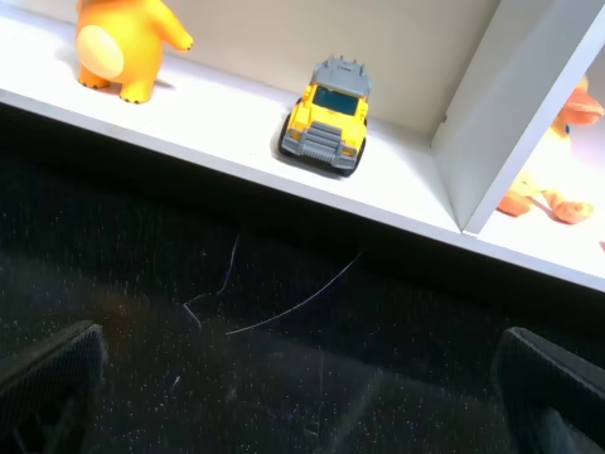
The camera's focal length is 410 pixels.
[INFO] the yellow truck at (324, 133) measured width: 0.05 meters
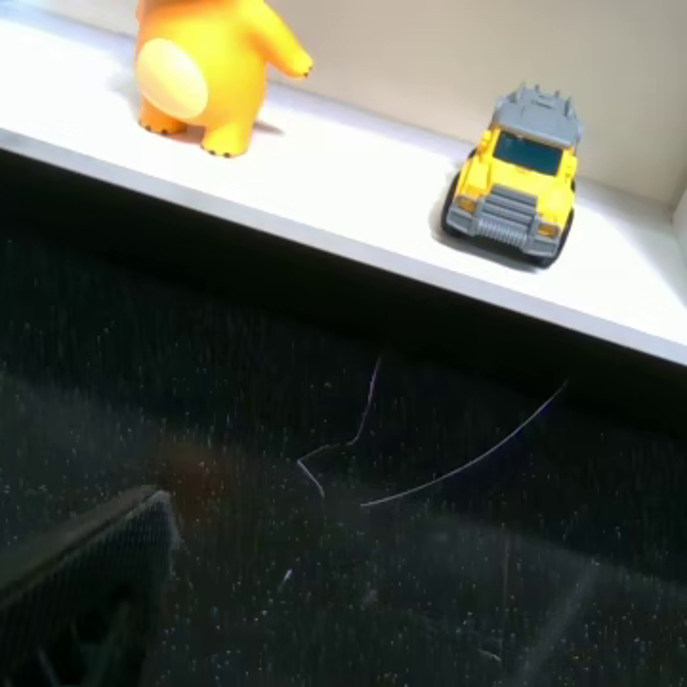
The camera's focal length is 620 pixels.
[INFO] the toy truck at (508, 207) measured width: 0.05 meters
